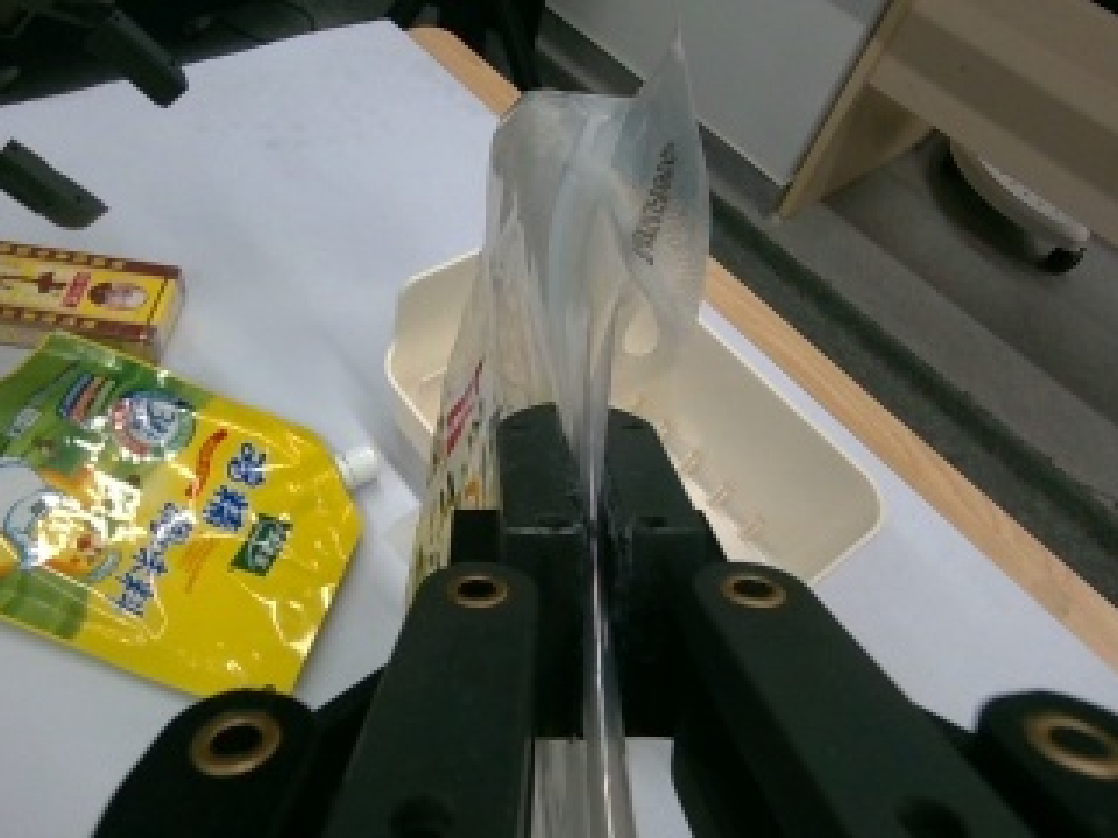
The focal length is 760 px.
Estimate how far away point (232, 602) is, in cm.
35.8
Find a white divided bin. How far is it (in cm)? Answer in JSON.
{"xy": [777, 487], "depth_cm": 40.2}
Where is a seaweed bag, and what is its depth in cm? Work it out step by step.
Location: (131, 515)
Edges: (73, 644), (183, 383)
Size in the image = √((183 − 73)² + (644 − 383)²) = 283 px
True size ≈ 13.9 cm
Distance = focal length × true size / size in the image = 760 × 13.9 / 283 = 37.3 cm
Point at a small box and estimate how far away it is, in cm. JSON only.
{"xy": [22, 291], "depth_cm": 42.5}
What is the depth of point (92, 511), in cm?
36.4
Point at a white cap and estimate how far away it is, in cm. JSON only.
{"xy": [358, 462], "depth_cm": 39.7}
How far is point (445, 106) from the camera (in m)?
0.62
